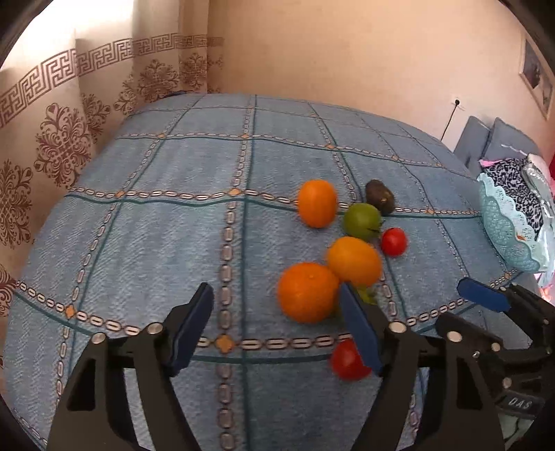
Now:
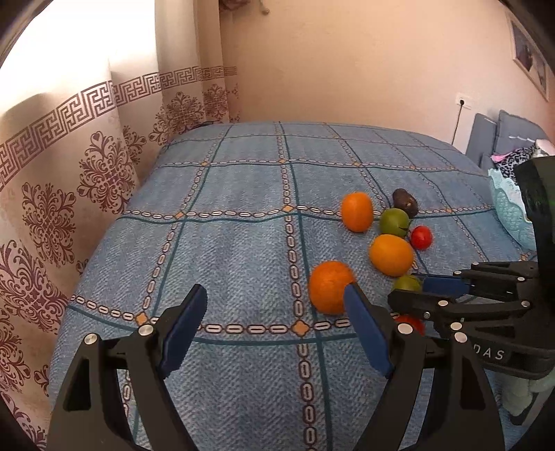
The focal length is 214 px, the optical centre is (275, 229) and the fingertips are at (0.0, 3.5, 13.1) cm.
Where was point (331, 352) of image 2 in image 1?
[257, 378]
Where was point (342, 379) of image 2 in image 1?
[266, 410]
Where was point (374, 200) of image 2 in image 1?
[342, 189]
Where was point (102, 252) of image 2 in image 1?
[43, 235]
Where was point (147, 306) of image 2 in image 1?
[75, 298]
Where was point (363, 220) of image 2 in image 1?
[322, 213]
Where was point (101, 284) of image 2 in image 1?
[40, 270]
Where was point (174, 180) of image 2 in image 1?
[124, 154]
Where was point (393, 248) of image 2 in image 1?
[353, 256]
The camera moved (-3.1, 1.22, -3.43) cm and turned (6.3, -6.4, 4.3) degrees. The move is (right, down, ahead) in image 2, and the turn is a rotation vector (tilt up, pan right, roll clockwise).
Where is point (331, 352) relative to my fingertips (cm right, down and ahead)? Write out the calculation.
In image 1: (257, 378)
Lens distortion: too large to triangulate
Estimated depth ~ 12.7 cm
Right of the camera ~ 3.9 cm
Down from the camera ~ 8.5 cm
From the fingertips = (right, down, depth) - fingertips = (3.9, 8.5, 12.7) - (0.0, 3.5, 13.1) = (3.9, 5.0, -0.4) cm
Would closing now pinch that exact spot? no
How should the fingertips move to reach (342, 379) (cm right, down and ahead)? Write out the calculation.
In image 1: (266, 410)
Lens distortion: too large to triangulate
Estimated depth ~ 11.1 cm
Right of the camera ~ 4.5 cm
Down from the camera ~ 10.0 cm
From the fingertips = (right, down, depth) - fingertips = (4.5, 10.0, 11.1) - (0.0, 3.5, 13.1) = (4.5, 6.5, -2.0) cm
Would closing now pinch that exact spot? no
